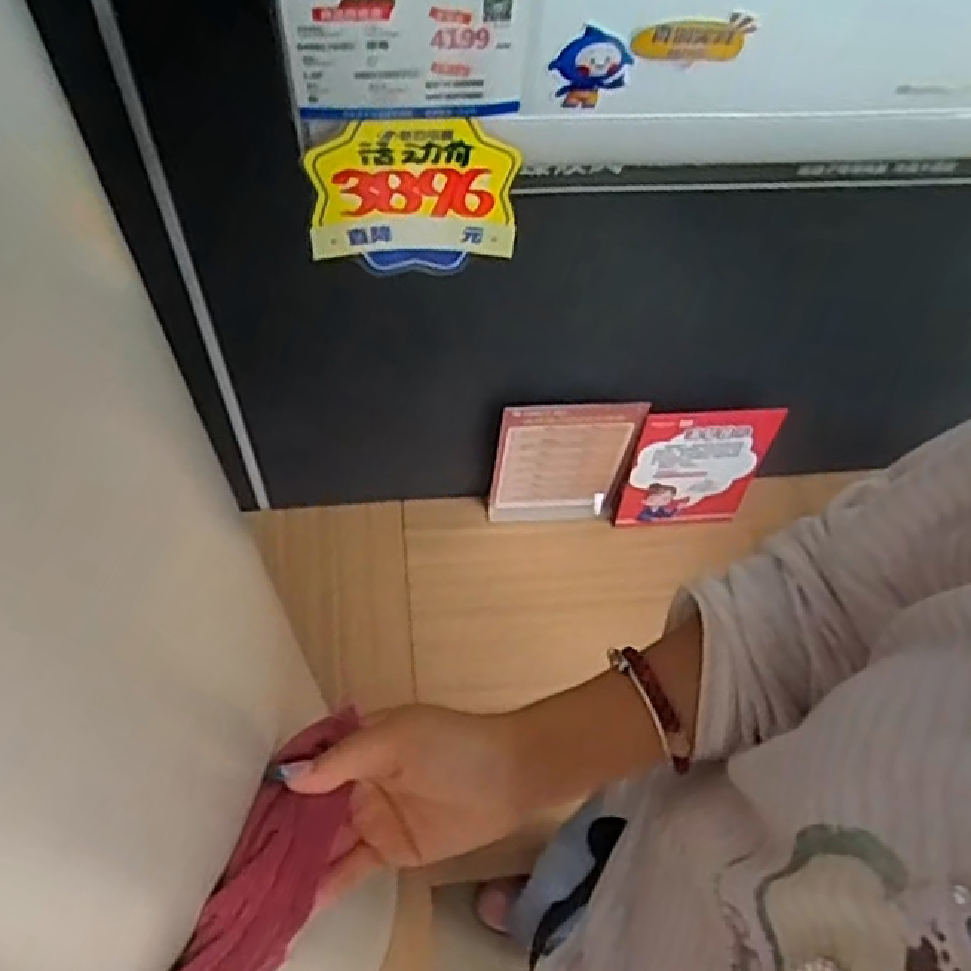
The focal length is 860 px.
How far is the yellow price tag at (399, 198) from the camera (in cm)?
63.8
